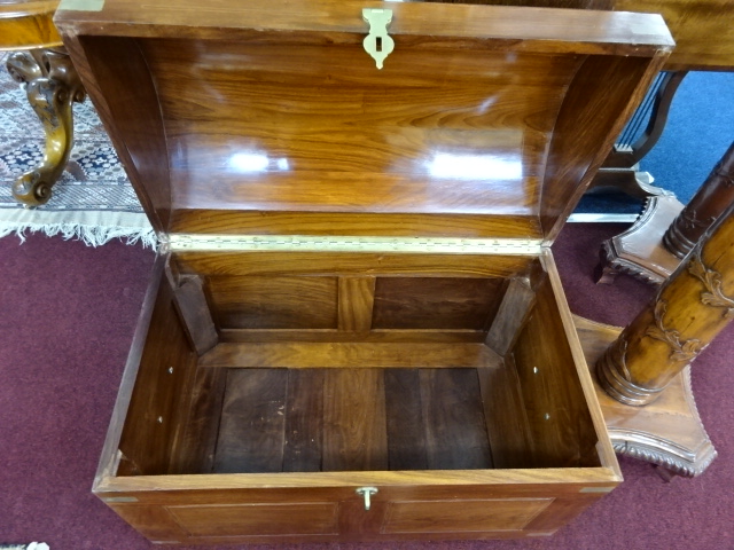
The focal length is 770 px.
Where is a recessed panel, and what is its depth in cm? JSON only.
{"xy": [258, 519], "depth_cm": 136.1}
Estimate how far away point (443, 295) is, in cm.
163.1
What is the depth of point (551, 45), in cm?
114.1
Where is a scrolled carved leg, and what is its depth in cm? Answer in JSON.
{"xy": [52, 115], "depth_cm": 207.4}
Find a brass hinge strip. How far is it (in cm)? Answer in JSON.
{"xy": [351, 244], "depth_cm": 149.2}
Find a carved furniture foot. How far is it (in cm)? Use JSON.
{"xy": [654, 421], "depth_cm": 164.4}
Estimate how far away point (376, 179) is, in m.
1.494
